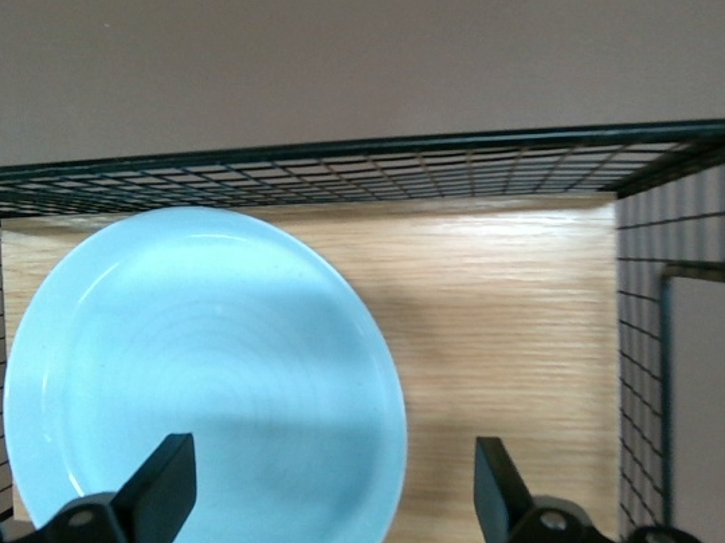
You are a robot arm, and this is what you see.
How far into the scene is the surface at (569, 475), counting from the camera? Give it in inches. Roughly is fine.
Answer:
8
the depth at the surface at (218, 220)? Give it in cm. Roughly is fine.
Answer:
22
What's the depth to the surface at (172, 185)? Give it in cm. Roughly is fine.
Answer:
17
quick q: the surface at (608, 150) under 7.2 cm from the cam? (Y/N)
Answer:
N
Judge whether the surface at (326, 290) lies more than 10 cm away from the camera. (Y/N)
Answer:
Y
